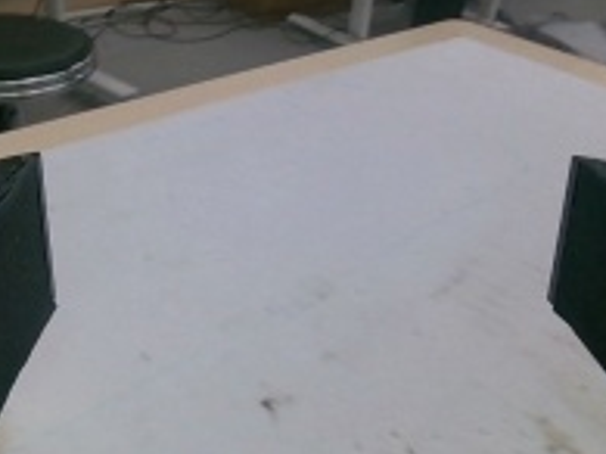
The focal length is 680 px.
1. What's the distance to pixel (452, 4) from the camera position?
58.3 in.
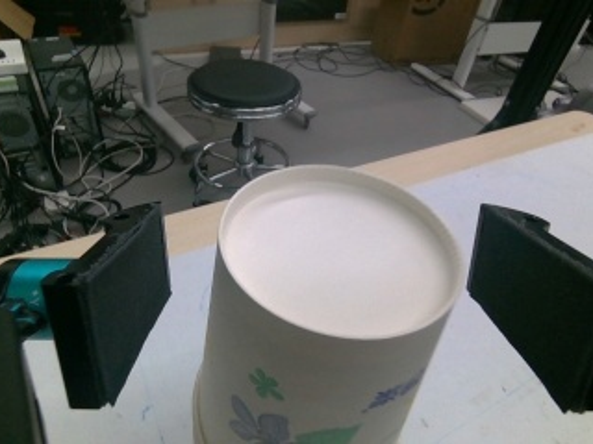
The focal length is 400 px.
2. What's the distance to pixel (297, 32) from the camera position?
101.2 in.
